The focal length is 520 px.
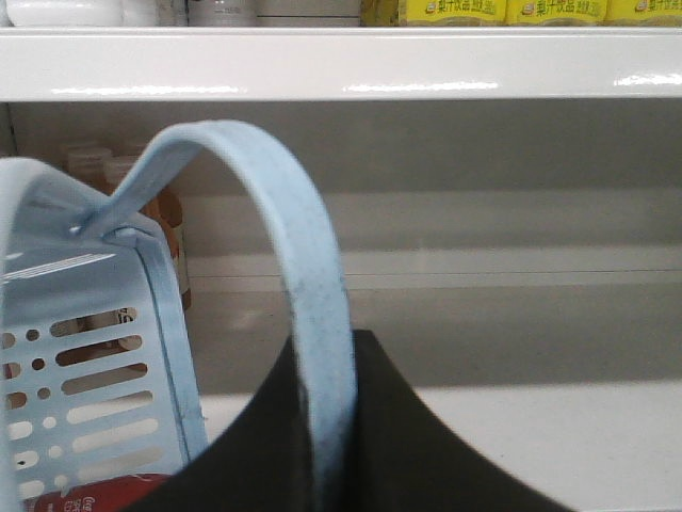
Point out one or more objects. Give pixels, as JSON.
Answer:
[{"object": "pale blue basket", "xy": [65, 288]}]

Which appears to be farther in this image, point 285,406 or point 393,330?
point 393,330

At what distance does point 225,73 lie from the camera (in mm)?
233

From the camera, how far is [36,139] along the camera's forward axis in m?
0.594

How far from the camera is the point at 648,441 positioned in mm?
418

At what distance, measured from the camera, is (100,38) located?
22.6 centimetres

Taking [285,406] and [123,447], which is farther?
[123,447]

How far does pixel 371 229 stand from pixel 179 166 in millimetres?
529

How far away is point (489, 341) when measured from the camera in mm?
548

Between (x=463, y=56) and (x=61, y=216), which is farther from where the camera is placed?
(x=463, y=56)

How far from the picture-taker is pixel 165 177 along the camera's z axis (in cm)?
12.8

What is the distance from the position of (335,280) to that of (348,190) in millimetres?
541

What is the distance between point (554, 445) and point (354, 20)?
418mm

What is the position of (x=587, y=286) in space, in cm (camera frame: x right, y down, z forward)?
(33.0, 6.8, 67.5)

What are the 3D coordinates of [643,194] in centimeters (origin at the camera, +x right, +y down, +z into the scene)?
(37.8, -4.6, 63.8)

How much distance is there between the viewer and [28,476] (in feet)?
0.933

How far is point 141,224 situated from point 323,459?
13.3cm

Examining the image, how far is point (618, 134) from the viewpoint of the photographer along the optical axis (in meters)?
0.611
